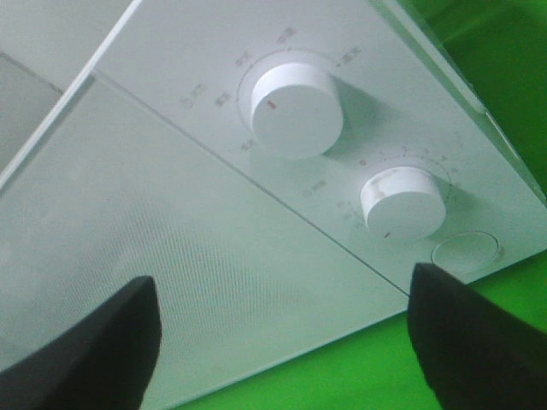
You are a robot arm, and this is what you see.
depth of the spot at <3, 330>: 324 mm
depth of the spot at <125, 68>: 174 mm
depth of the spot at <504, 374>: 74 mm
